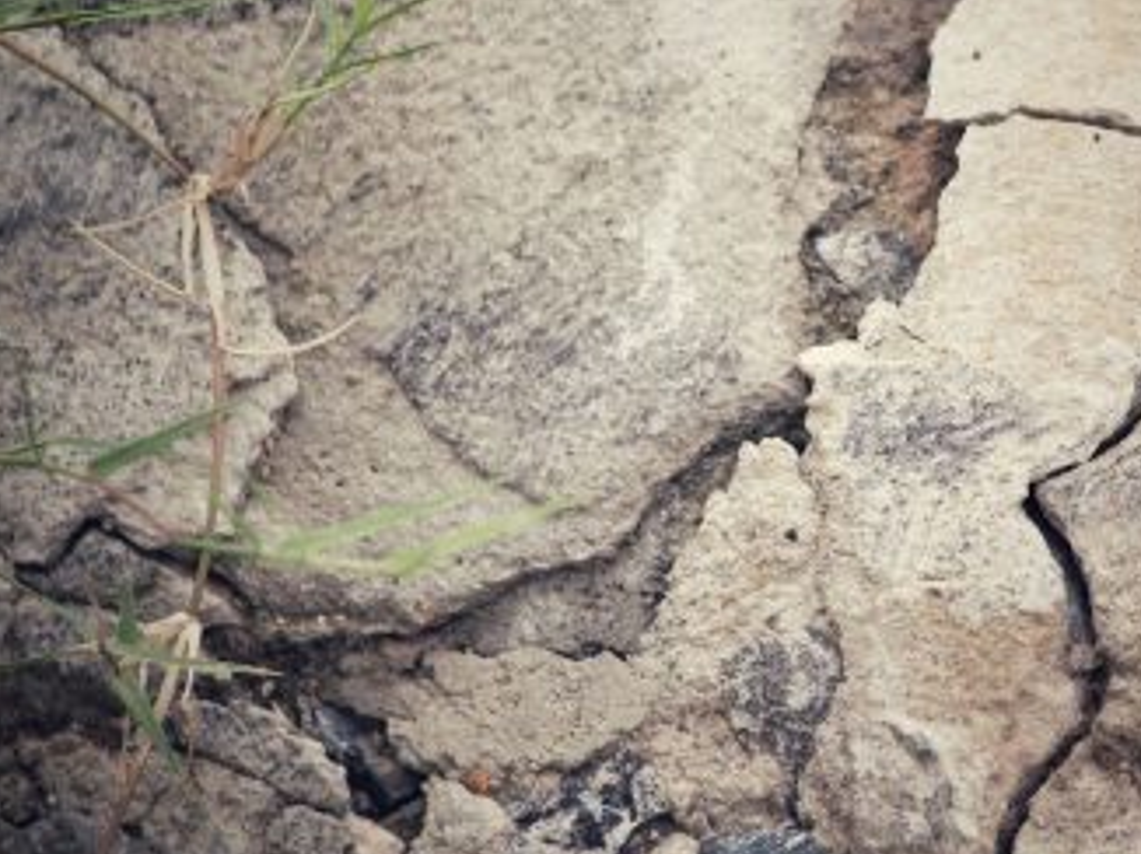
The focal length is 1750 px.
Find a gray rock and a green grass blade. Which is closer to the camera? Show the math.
Gray rock: at (1100, 22), depth: about 51.4 cm
Green grass blade: at (362, 526), depth: about 35.9 cm
Depths: 35.9 < 51.4
Closer to the camera: green grass blade
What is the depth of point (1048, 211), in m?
0.485
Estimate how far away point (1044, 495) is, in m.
0.451
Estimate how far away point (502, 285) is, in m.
0.500
